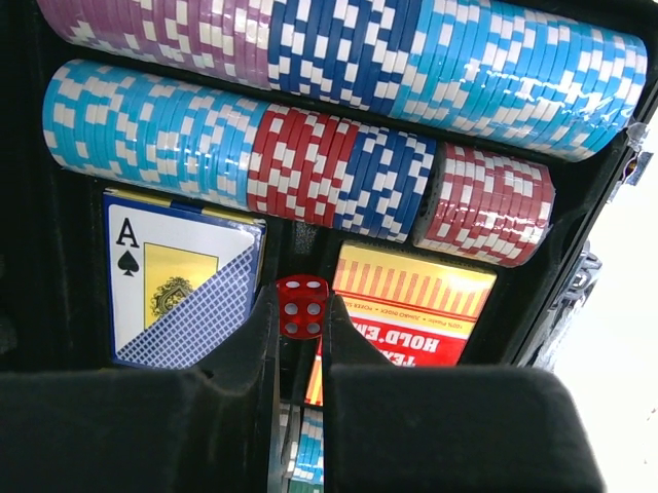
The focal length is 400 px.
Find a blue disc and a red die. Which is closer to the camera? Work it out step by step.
Blue disc: pixel (418, 41), depth: about 11.1 cm
Red die: pixel (302, 293), depth: about 14.7 cm
Depths: 11.1 < 14.7
Closer: blue disc
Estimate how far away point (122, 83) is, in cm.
12.8
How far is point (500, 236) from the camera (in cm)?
13.6
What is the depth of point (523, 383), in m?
0.034
